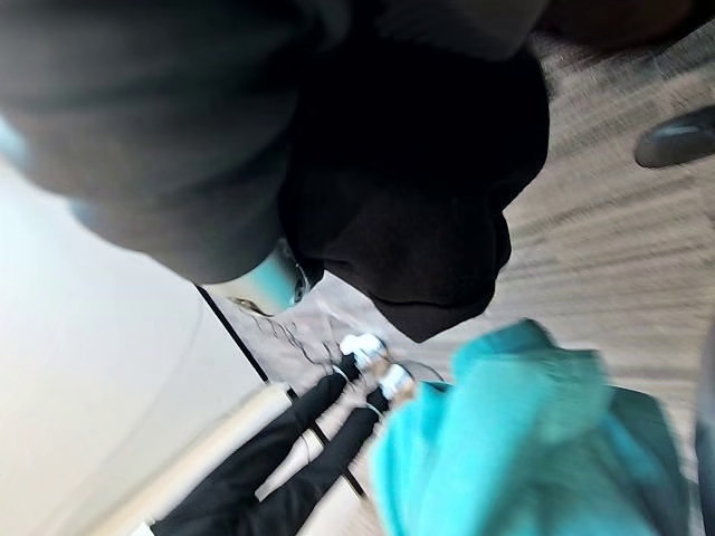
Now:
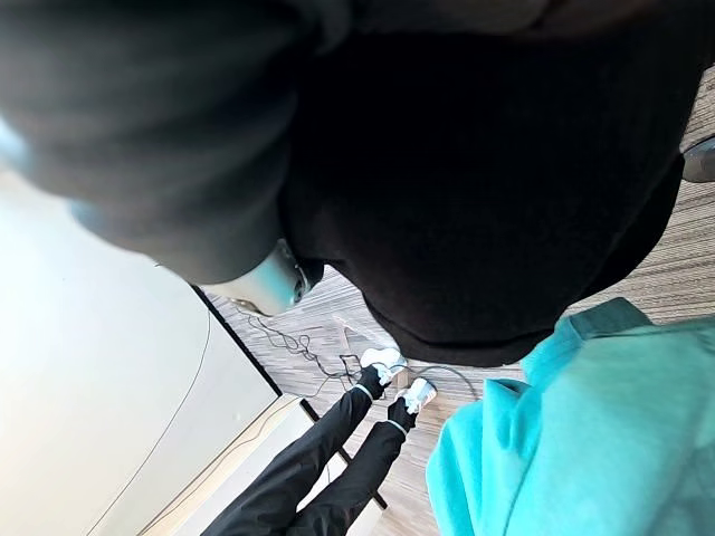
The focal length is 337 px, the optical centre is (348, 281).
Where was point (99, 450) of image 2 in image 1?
[83, 426]
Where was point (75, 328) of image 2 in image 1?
[64, 304]
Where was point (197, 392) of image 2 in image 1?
[183, 374]
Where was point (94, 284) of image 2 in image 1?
[86, 261]
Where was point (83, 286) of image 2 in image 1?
[74, 262]
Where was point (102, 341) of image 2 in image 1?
[91, 318]
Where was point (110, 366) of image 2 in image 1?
[97, 344]
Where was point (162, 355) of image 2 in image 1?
[151, 336]
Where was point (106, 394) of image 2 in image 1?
[93, 371]
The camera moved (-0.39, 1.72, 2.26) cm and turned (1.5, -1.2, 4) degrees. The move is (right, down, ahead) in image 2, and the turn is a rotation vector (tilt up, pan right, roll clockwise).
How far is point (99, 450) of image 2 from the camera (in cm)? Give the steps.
Same point in image 1: (83, 426)
Lens distortion: small
With the camera's turn undone = (83, 426) rotated by (-1.5, 1.2, -4) degrees = (102, 452)
Parallax in x = 102 − 99 = 3 px, too small to triangulate
Depth ≈ 165.3 cm
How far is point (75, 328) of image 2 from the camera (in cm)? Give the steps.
Same point in image 1: (64, 304)
Lens distortion: small
With the camera's turn undone = (64, 304) rotated by (-1.5, 1.2, -4) degrees = (78, 332)
Parallax in y = 332 − 328 = 4 px, too small to triangulate
Depth ≈ 161.7 cm
